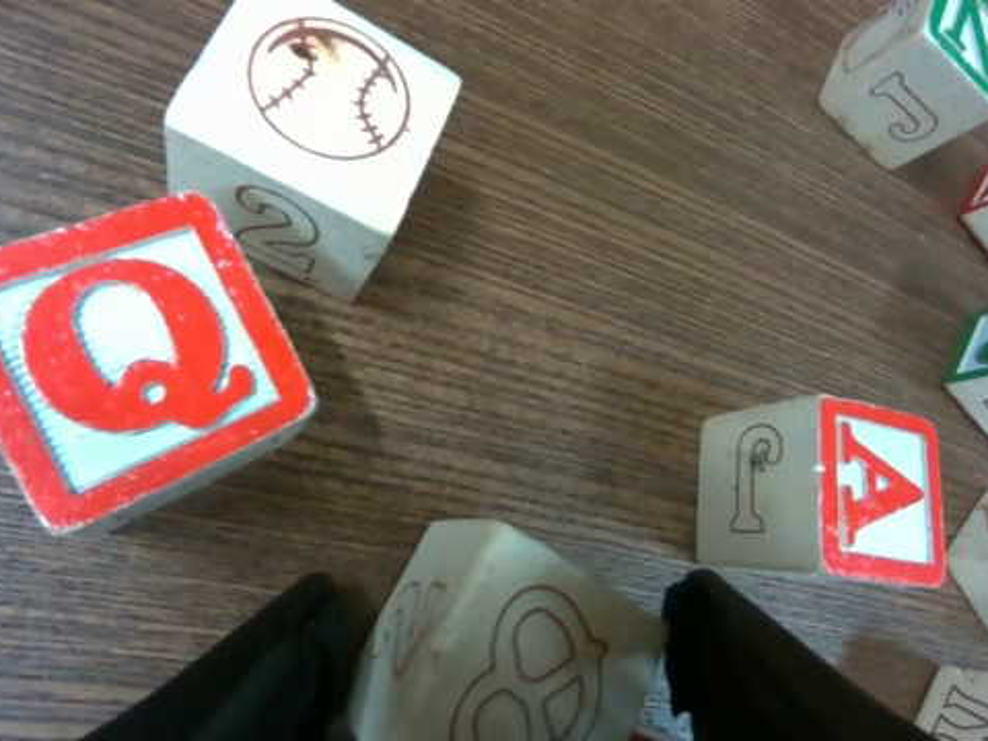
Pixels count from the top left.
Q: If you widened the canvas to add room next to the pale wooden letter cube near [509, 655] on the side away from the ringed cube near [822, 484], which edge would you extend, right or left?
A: left
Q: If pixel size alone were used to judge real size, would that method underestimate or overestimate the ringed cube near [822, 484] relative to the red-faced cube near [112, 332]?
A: underestimate
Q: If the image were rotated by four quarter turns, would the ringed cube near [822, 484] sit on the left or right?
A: right
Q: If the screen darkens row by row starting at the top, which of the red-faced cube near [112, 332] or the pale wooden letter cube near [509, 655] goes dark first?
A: the red-faced cube
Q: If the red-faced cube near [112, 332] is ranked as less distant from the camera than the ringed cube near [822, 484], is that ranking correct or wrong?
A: correct
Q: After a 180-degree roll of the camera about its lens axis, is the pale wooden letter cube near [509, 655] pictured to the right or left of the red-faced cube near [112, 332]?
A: left
